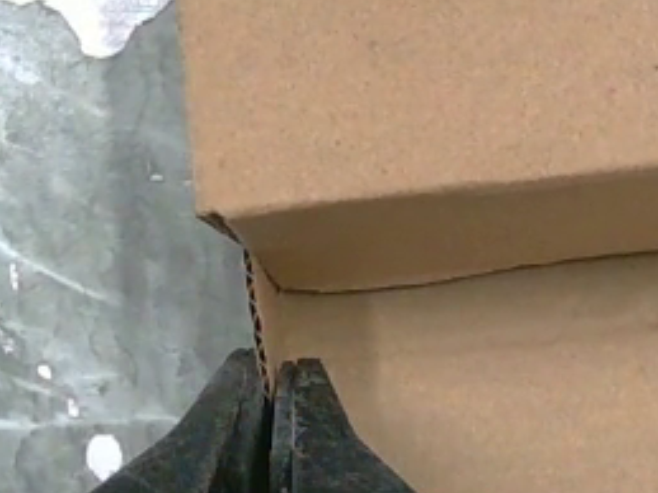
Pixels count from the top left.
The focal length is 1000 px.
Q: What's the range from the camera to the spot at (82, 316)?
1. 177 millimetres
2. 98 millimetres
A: 1
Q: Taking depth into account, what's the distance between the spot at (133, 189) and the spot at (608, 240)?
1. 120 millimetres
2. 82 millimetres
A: 2
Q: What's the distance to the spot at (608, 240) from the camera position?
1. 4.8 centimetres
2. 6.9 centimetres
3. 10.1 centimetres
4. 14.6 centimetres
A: 4
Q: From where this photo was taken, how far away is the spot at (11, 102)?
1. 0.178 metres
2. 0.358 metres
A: 1
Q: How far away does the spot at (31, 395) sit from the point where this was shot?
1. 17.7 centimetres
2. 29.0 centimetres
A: 1
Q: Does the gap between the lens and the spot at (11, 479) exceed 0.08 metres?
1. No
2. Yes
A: 2
